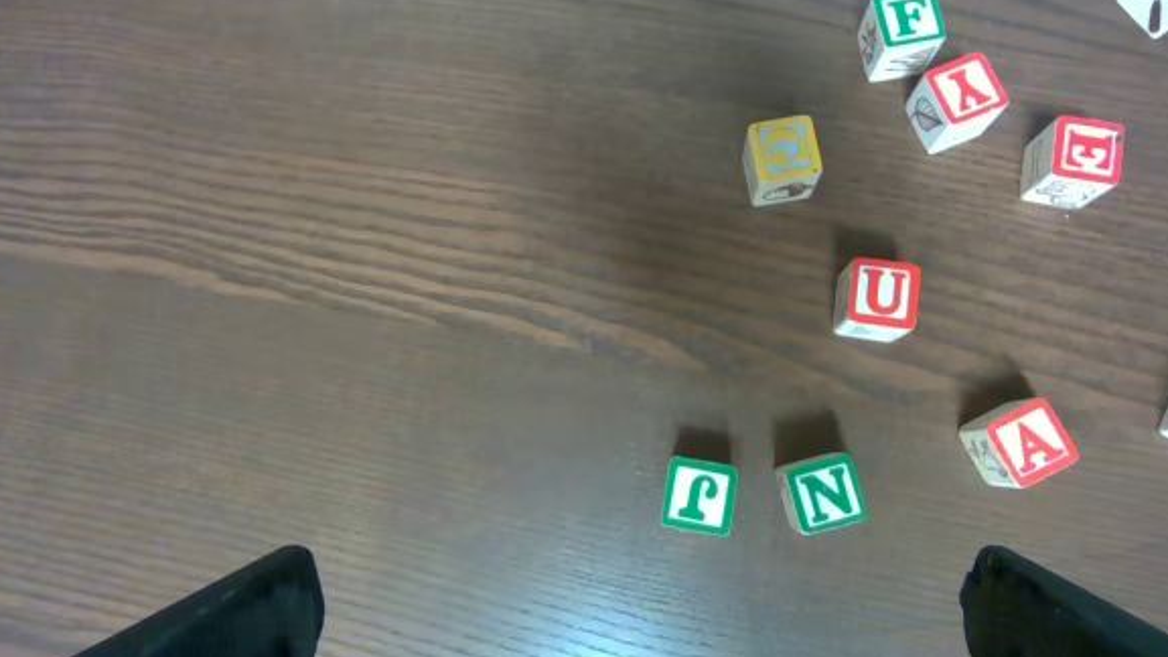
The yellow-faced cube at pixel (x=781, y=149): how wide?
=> 0.035 m.
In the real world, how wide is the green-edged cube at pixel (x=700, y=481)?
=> 0.031 m.
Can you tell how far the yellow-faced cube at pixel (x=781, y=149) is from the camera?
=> 0.311 m.
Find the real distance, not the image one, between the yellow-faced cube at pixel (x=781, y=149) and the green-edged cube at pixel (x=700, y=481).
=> 0.160 m.
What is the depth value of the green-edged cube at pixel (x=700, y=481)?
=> 0.287 m.
